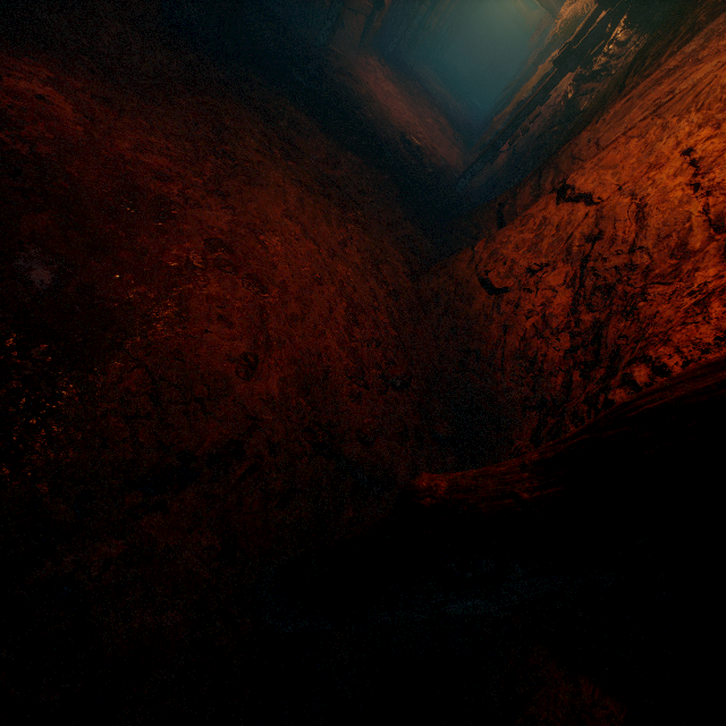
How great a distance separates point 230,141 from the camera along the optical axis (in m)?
3.97

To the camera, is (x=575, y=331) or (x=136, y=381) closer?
(x=136, y=381)

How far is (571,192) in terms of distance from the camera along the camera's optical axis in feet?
12.0

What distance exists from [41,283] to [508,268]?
3843 millimetres

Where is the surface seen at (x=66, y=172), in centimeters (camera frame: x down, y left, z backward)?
(-127, 198, -243)

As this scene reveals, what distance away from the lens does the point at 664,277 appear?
7.46ft

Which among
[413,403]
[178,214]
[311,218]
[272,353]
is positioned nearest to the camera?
[272,353]

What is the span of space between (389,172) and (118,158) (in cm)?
416

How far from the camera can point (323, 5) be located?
811 cm

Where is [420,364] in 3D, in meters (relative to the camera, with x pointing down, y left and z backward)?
(0.02, -0.61, -3.84)

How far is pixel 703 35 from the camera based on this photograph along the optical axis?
12.0 feet

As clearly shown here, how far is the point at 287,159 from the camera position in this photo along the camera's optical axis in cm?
449

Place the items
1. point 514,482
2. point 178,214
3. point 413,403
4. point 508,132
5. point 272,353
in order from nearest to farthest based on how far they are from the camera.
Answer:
1. point 514,482
2. point 272,353
3. point 178,214
4. point 413,403
5. point 508,132

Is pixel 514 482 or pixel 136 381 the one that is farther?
pixel 136 381

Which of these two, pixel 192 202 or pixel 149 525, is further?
pixel 192 202

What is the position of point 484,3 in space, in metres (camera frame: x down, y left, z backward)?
(-23.80, -8.08, -24.06)

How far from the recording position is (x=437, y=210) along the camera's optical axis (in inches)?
272

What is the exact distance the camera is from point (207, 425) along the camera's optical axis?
2.16m

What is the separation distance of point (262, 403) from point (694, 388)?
2.13 m

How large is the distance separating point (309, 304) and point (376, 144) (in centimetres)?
461

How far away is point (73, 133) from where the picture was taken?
2609mm

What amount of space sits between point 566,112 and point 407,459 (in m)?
7.21

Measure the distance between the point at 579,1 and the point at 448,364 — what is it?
936 cm
